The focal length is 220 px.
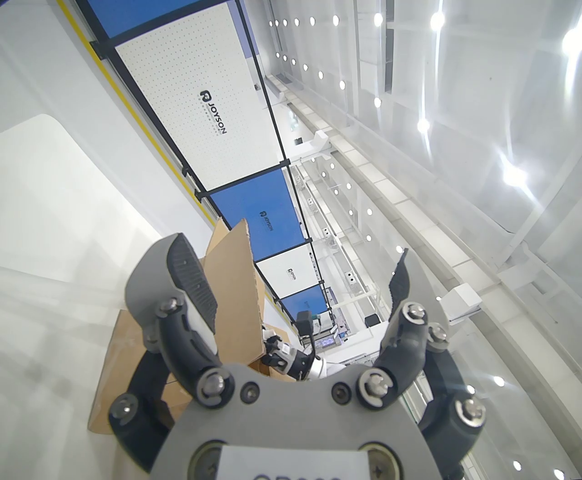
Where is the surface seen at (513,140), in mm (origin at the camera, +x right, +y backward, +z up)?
(3617, -3326, 1671)

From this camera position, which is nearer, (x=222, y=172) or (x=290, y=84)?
(x=222, y=172)

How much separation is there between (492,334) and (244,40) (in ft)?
21.165

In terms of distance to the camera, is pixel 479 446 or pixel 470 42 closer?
pixel 470 42

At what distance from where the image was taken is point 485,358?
4552mm

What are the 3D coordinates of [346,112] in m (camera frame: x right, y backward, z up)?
(1.621, -6.960, 4.159)

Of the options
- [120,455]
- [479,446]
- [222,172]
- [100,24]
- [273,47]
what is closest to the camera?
[120,455]

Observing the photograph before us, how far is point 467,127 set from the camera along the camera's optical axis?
3.967m

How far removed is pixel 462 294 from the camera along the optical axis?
14.298 ft

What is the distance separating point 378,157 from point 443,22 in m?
3.313

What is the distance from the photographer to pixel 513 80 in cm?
295.6

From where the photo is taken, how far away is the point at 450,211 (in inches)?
194.97

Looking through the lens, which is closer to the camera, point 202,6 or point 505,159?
point 202,6

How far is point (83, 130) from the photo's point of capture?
1.209 metres

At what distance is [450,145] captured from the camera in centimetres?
443.9

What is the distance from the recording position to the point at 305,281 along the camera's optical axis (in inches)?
174.65

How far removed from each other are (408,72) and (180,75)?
4.958 meters

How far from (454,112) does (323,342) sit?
6280mm

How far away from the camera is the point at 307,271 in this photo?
4.228 metres

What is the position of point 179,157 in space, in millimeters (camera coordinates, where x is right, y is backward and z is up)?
(-1228, -2246, 871)

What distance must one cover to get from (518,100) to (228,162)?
4.453 meters

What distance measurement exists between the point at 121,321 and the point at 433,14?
597.7 centimetres

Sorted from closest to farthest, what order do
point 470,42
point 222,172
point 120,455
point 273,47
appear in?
1. point 120,455
2. point 222,172
3. point 470,42
4. point 273,47
